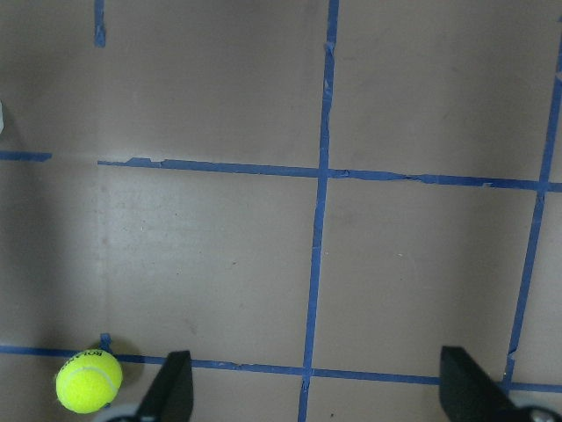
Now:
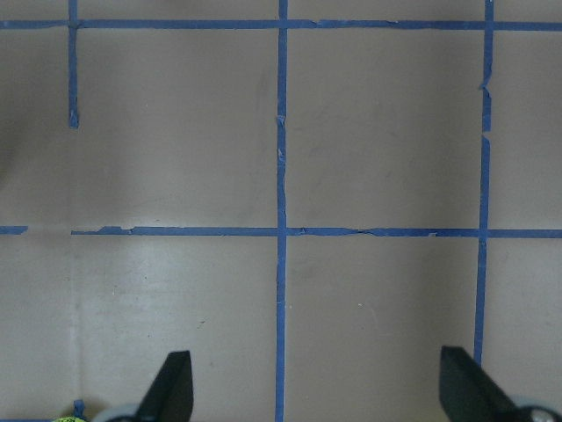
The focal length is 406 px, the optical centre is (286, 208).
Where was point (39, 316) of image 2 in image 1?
[64, 248]
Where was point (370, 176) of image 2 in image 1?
[424, 116]
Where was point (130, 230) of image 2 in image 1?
[160, 163]
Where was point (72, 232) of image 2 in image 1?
[98, 162]
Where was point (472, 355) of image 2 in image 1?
[514, 313]
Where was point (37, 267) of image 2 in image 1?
[62, 197]
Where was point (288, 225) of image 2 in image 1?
[330, 166]
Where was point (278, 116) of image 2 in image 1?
[327, 43]
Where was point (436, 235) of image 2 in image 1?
[491, 185]
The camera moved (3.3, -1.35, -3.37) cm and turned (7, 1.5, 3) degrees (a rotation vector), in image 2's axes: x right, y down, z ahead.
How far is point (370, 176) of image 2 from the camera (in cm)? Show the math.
In image 1: (424, 116)
Lens distortion: small
Corrected for the turn = (424, 116) rotated by (-7, -1.5, -3) degrees = (406, 161)
Disparity in x = 406 - 370 = 36 px
Pixels from centre = 406 - 286 = 120 px
Depth = (focal length * move right - pixels from centre * move ahead) / disparity = (406 * 3.3 - 120 * (-3.37)) / 36 = (1339.8 - (-404.4)) / 36 = 1744.2 / 36 = 48.5 cm
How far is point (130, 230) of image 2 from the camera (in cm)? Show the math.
In image 1: (160, 163)
Lens distortion: small
Corrected for the turn = (160, 163) rotated by (-7, -1.5, -3) degrees = (148, 220)
Disparity in x = 148 - 130 = 18 px
Pixels from centre = 148 - 286 = -138 px
Depth = (focal length * move right - pixels from centre * move ahead) / disparity = (406 * 3.3 - (-138) * (-3.37)) / 18 = (1339.8 - 465.06) / 18 = 874.74 / 18 = 48.6 cm
